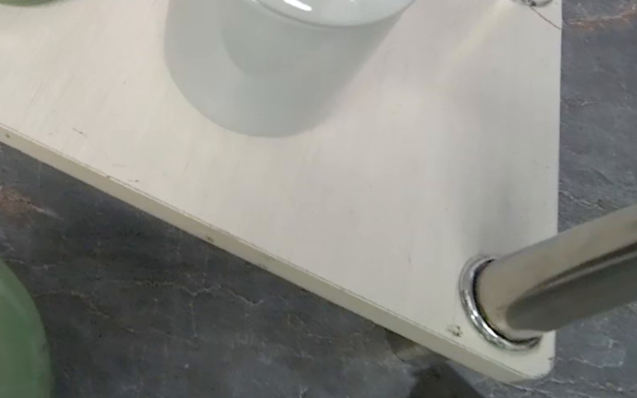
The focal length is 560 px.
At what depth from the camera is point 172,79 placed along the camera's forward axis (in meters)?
0.211

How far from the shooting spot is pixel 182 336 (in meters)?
0.247

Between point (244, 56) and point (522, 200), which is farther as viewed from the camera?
point (522, 200)

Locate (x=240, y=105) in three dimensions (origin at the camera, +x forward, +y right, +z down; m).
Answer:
(0.196, -0.028, -0.031)

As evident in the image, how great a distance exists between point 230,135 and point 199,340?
8.8 cm

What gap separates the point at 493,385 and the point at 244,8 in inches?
8.32

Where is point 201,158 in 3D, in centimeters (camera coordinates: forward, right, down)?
(20.6, -4.4, -1.4)

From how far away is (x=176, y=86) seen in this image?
0.210 meters

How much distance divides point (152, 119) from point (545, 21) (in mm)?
200

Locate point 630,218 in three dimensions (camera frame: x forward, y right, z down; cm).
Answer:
(17.1, 7.5, 0.2)

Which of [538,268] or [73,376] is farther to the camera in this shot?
[73,376]

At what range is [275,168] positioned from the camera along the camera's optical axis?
0.710 feet

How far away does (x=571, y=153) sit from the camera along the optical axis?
365 millimetres

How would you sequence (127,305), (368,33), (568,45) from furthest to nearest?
(568,45) > (127,305) > (368,33)

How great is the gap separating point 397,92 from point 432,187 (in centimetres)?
4.0

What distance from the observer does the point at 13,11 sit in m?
0.194

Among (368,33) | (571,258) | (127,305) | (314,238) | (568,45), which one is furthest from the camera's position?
(568,45)

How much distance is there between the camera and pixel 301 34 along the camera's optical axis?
0.155 m

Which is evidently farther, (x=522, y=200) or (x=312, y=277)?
(x=522, y=200)

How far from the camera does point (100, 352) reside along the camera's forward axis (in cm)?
23.1

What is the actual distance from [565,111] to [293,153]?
217mm

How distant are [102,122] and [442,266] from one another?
0.438ft

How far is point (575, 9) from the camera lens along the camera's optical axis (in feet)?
1.365
